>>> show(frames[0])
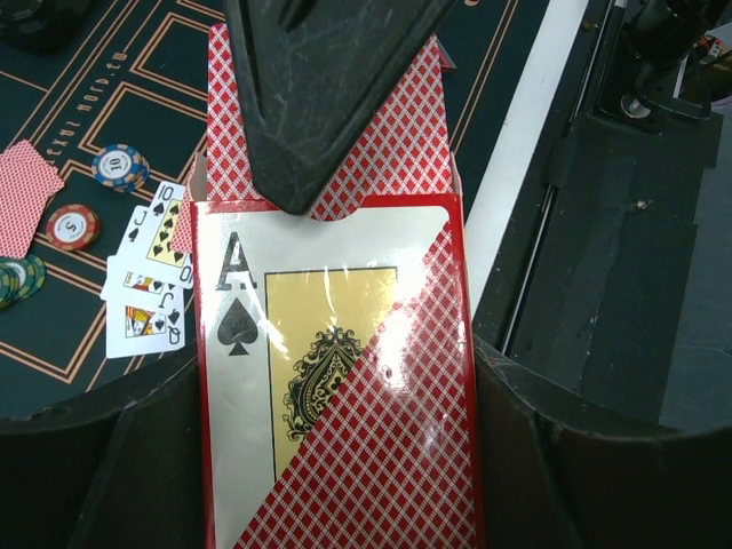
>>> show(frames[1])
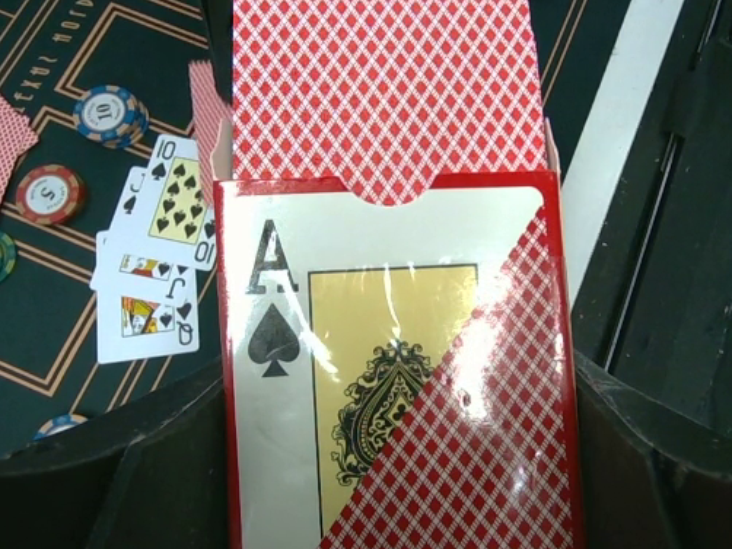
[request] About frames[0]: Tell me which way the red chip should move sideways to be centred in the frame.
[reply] right
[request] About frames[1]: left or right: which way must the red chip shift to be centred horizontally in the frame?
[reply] right
